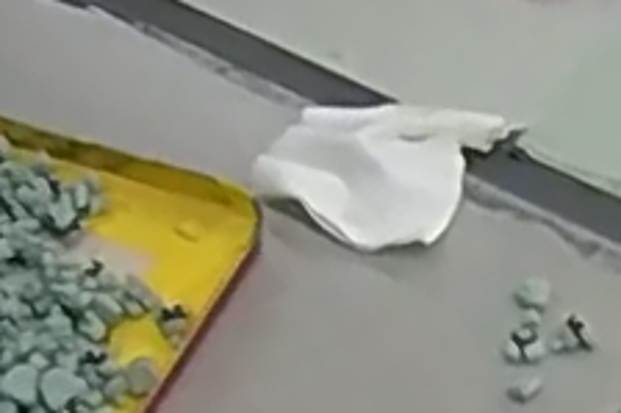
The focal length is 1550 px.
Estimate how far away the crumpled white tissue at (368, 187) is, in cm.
58.1
